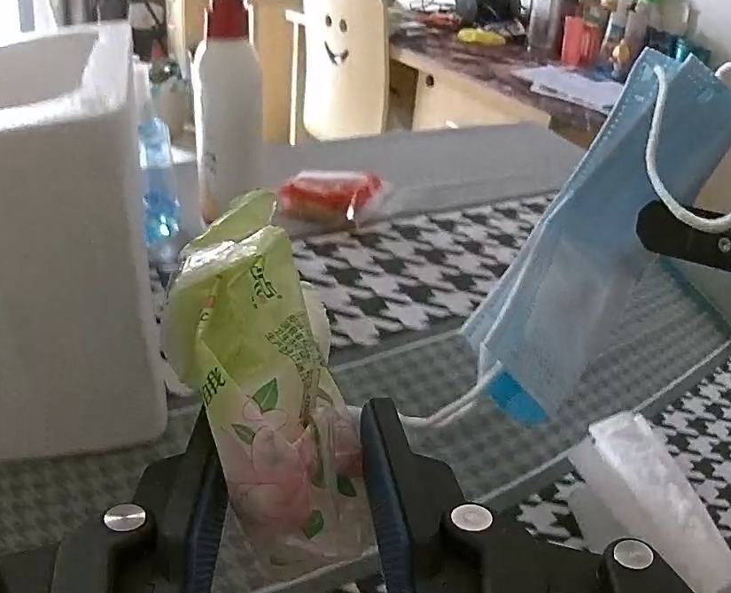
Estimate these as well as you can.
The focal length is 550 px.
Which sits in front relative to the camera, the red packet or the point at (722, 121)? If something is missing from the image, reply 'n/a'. The point at (722, 121)
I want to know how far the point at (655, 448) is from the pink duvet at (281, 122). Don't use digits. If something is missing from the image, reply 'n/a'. n/a
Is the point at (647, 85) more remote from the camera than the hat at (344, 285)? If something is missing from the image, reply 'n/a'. n/a
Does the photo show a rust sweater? No
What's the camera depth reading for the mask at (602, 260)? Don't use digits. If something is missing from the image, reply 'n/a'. Twenty centimetres
